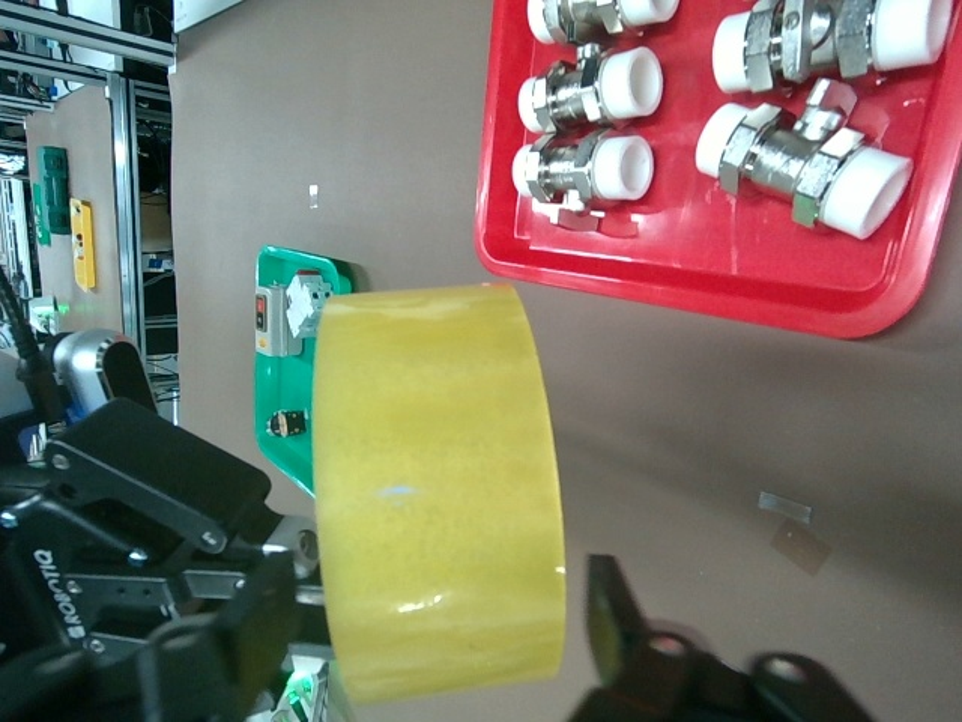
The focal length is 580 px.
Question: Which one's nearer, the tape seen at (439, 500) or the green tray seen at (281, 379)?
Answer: The tape is the nearer one.

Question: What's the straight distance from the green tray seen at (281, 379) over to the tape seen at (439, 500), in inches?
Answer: Approximately 32.0 inches.

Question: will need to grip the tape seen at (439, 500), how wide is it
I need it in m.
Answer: About 0.052 metres.

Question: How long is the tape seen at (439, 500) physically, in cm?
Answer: Somewhere around 9.6 centimetres.

